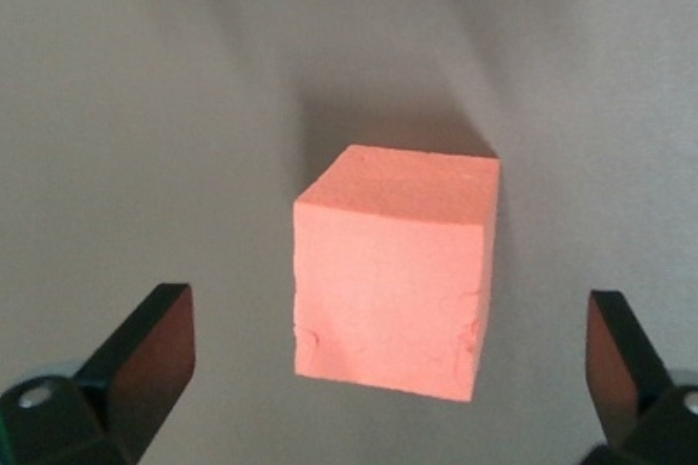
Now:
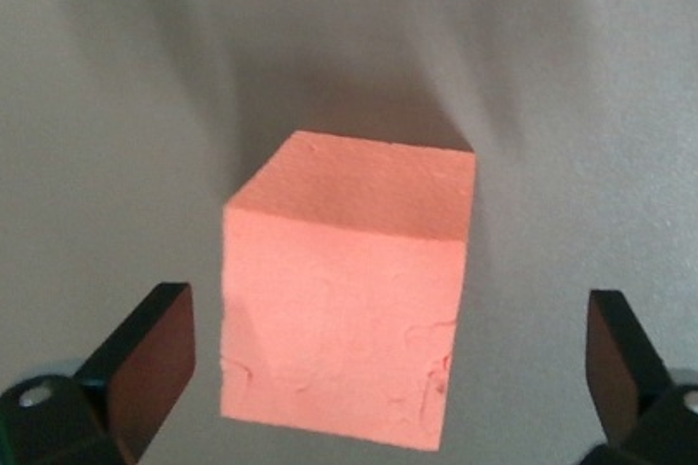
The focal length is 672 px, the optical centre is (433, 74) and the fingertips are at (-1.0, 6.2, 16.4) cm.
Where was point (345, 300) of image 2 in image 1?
[391, 276]
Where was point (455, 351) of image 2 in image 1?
[486, 324]
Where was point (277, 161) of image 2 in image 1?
[335, 168]
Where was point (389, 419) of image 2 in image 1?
[429, 374]
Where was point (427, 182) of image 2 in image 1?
[456, 182]
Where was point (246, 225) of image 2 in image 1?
[311, 217]
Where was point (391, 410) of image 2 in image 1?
[430, 367]
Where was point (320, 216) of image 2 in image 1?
[368, 209]
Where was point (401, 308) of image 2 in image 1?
[435, 282]
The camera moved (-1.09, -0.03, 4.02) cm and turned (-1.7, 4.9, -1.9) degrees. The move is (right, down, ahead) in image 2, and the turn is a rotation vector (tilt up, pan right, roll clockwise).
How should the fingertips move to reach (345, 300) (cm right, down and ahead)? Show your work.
In image 1: (391, 276)
Lens distortion: small
With the camera's turn undone = (391, 276) rotated by (1.7, -4.9, 1.9) degrees = (327, 254)
Parallax in y = 254 - 300 = -46 px
Pixels from centre = 254 - 74 = 180 px
Depth = (focal length * move down - pixels from centre * move ahead) / parallax = (672 * (-0.03) - 180 * 4.02) / (-46) = (-20.16 - 723.6) / (-46) = -743.76 / (-46) = 16.2 cm
Right of the camera = (x - centre x) * depth / focal length = (345 - 433) * 16.2 / 672 = -2.1 cm
Down from the camera = (y - centre y) * depth / focal length = (300 - 74) * 16.2 / 672 = 5.4 cm
From the fingertips = (right, down, depth) - fingertips = (-2.1, 5.4, 16.2) - (-1.0, 6.2, 16.4) = (-1.1, -0.8, -0.2) cm
Would the fingertips close on that exact spot? yes
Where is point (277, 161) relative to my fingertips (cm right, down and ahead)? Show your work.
In image 1: (335, 168)
Lens distortion: small
With the camera's turn undone = (335, 168) rotated by (1.7, -4.9, 1.9) degrees = (273, 145)
Parallax in y = 145 - 161 = -16 px
Pixels from centre = 145 - 74 = 71 px
Depth = (focal length * move down - pixels from centre * move ahead) / parallax = (672 * (-0.03) - 71 * 4.02) / (-16) = (-20.16 - 285.42) / (-16) = -305.58 / (-16) = 19.1 cm
Right of the camera = (x - centre x) * depth / focal length = (277 - 433) * 19.1 / 672 = -4.4 cm
Down from the camera = (y - centre y) * depth / focal length = (161 - 74) * 19.1 / 672 = 2.5 cm
From the fingertips = (right, down, depth) - fingertips = (-4.4, 2.5, 19.1) - (-1.0, 6.2, 16.4) = (-3.4, -3.7, 2.7) cm
Would the fingertips close on that exact spot? no
